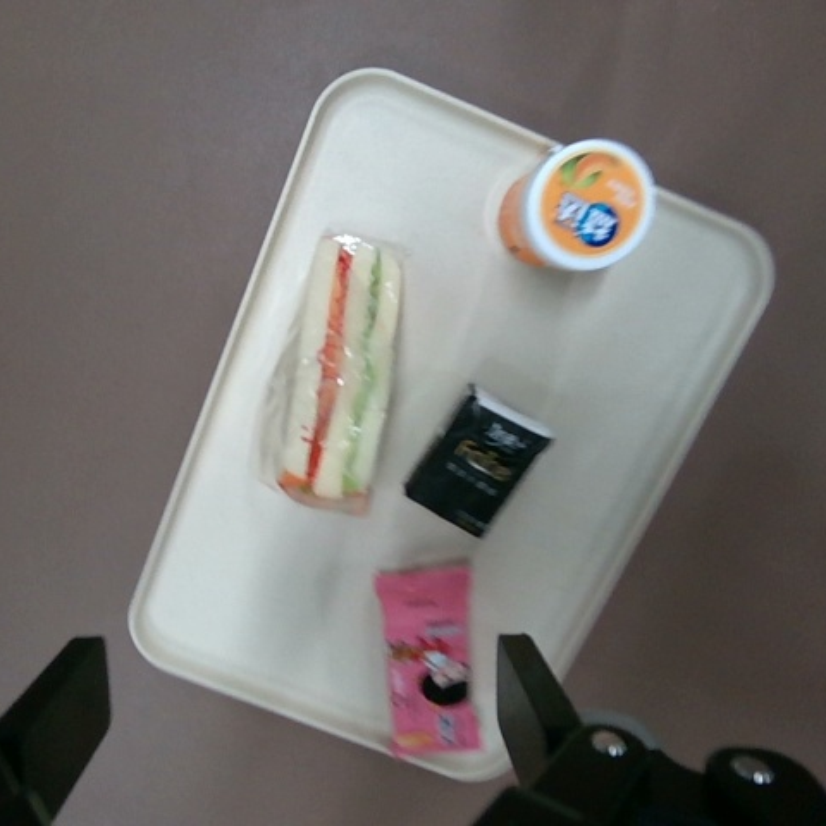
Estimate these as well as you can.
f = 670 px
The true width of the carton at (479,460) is 5.0 centimeters.
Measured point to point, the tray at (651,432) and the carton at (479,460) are 10.8 centimeters apart.
